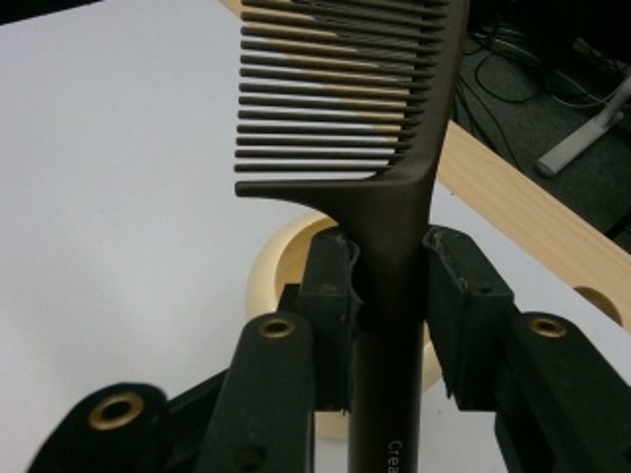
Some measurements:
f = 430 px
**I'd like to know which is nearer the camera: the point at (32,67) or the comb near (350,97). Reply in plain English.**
Should be the comb near (350,97).

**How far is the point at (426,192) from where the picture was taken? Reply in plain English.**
The depth is 9.4 centimeters.

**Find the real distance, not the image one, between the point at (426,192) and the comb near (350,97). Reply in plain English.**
Best guess: 2.7 centimeters.

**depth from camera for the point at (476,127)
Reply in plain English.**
About 141.1 centimeters from the camera.

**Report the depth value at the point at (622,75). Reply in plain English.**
Around 153.7 centimeters.

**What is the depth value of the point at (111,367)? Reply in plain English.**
It's roughly 26.0 centimeters from the lens.

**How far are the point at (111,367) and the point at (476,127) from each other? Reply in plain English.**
It comes to 140.2 centimeters.

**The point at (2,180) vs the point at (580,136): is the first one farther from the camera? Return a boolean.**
false

